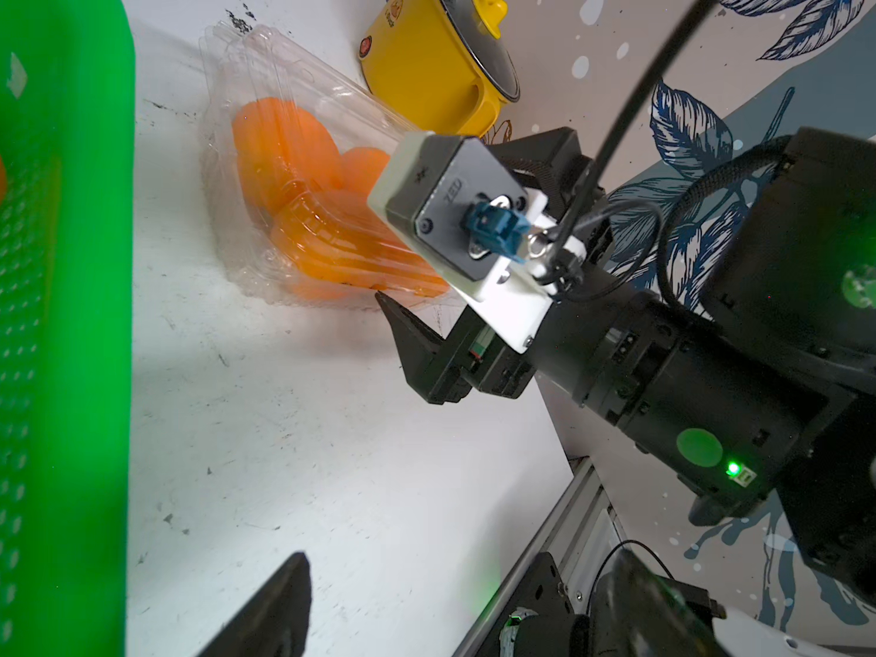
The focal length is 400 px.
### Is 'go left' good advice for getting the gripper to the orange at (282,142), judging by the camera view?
Yes

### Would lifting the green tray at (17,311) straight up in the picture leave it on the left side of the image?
Yes

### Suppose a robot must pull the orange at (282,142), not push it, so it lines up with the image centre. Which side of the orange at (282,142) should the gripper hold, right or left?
Right

